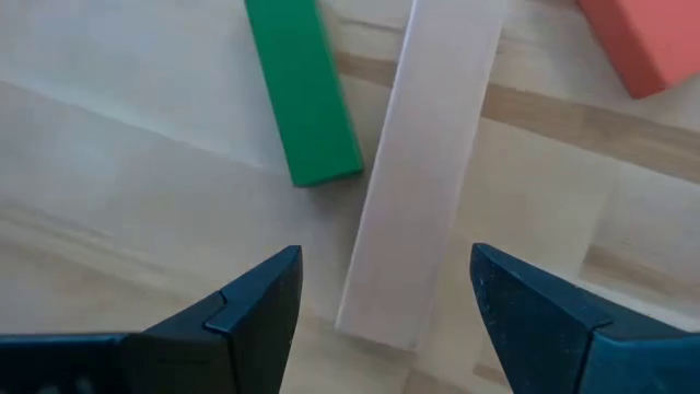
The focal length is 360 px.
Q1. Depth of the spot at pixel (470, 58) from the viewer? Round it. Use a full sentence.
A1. The estimated depth of the spot at pixel (470, 58) from the camera is 11 centimeters.

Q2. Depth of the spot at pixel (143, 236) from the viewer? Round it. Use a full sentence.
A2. The estimated depth of the spot at pixel (143, 236) from the camera is 14 centimeters.

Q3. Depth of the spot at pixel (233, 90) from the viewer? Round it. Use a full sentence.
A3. The estimated depth of the spot at pixel (233, 90) from the camera is 14 centimeters.

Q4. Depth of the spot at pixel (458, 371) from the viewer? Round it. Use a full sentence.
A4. The estimated depth of the spot at pixel (458, 371) from the camera is 13 centimeters.

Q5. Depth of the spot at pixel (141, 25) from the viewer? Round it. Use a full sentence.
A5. The estimated depth of the spot at pixel (141, 25) from the camera is 14 centimeters.

